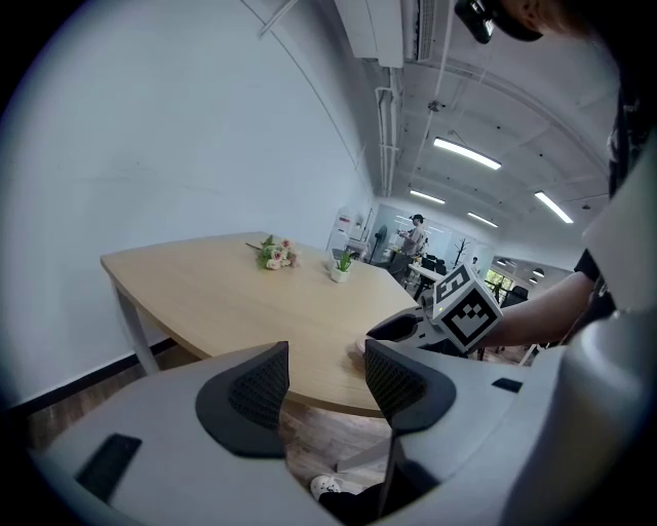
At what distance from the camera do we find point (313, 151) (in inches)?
55.97

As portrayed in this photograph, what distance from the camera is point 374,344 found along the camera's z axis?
0.087 m

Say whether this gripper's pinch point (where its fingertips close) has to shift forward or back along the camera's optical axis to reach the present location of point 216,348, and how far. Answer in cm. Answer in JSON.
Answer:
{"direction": "forward", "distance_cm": 6.6}

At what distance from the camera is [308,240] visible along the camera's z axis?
2083 millimetres

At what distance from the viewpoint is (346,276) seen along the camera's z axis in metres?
0.581

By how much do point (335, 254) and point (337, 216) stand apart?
223.6 centimetres

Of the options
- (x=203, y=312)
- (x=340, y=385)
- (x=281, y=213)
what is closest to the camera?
(x=340, y=385)

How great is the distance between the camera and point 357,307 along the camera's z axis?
1.402ft

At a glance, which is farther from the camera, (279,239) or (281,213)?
(281,213)

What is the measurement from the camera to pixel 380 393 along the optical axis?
2.78 inches

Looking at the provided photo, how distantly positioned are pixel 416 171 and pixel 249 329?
587.1 centimetres

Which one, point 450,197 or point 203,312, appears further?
point 450,197

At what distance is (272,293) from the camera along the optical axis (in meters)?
0.370

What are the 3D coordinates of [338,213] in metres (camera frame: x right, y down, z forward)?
(0.203, -0.958, 2.772)

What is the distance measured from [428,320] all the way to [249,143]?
4.004ft

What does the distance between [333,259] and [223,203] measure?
0.753m

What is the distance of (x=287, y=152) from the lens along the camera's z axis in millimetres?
1114

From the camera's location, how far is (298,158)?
49.78 inches

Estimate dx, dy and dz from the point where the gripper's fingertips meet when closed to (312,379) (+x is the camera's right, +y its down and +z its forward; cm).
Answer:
(-2.8, 10.3, 7.4)

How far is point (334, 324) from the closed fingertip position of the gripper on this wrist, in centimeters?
22.7

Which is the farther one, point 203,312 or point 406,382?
point 203,312

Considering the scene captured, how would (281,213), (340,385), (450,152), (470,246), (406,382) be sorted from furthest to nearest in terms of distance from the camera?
(470,246), (450,152), (281,213), (340,385), (406,382)

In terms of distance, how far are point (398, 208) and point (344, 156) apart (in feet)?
10.243

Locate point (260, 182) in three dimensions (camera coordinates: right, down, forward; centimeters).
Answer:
(-48.6, -60.3, 100.3)

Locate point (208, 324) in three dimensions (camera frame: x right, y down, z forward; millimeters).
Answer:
(-193, 97, 210)

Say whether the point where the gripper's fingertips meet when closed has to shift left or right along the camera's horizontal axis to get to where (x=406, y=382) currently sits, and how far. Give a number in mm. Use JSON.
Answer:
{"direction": "right", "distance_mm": 27}

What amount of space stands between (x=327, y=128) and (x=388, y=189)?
3.625 metres
